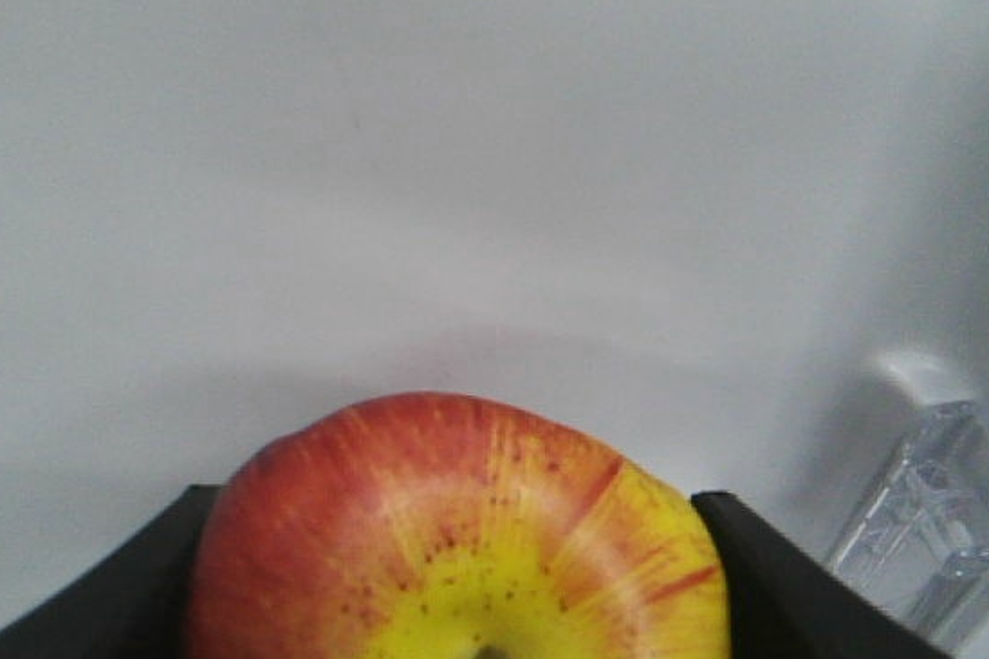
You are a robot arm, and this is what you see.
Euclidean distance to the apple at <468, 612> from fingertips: 2.5cm.
